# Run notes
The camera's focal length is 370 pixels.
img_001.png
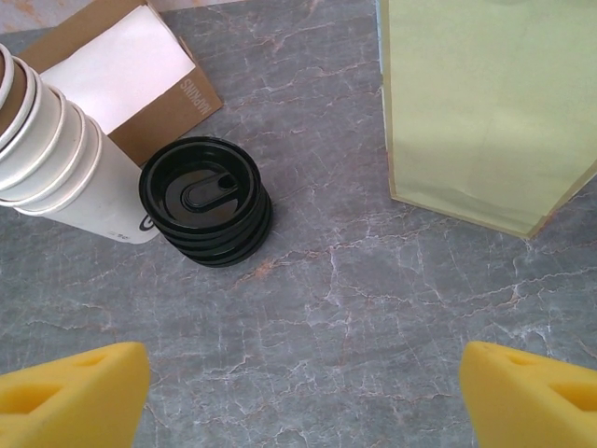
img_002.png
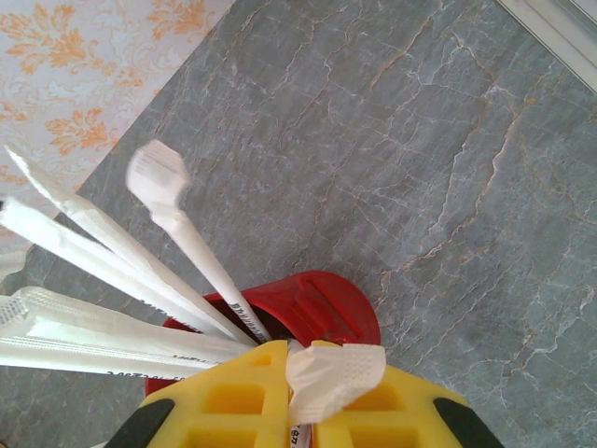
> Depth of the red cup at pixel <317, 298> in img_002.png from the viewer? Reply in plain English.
7.4 inches or so.
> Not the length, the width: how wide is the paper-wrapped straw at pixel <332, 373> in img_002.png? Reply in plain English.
About 0.7 inches across.
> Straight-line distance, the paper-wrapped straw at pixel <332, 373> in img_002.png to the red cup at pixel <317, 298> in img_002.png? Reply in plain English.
Around 4.7 inches.
